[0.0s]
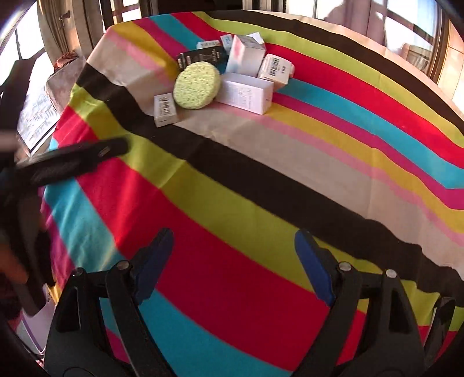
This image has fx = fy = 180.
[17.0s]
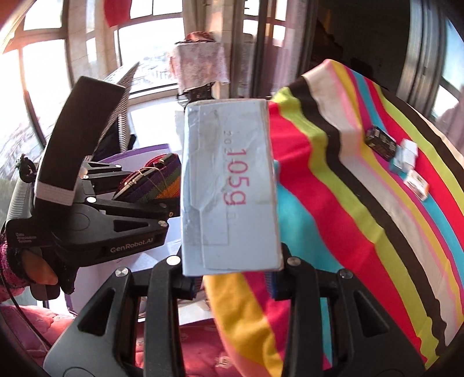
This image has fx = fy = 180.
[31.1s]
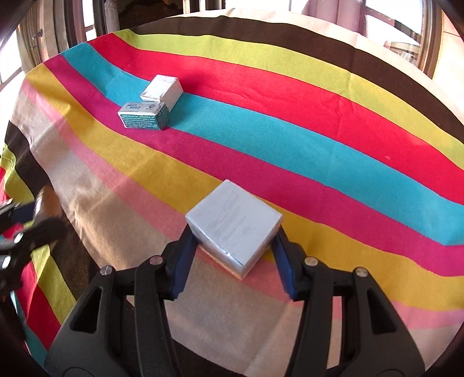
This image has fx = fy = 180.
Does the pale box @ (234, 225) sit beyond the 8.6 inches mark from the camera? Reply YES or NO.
NO.
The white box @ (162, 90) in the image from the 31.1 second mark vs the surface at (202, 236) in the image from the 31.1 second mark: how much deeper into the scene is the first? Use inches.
Depth difference is 4.0 inches.
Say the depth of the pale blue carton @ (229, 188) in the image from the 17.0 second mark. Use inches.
Approximately 2.9 inches.
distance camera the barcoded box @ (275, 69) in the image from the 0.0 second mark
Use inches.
About 8.6 inches from the camera.
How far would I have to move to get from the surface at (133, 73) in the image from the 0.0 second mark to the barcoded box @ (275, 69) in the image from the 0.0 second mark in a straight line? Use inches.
9.6 inches or so.
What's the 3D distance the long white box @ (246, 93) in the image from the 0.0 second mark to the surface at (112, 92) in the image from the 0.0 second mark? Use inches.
It comes to 8.6 inches.
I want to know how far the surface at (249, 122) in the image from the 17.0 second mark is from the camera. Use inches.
Looks like 3.1 inches.
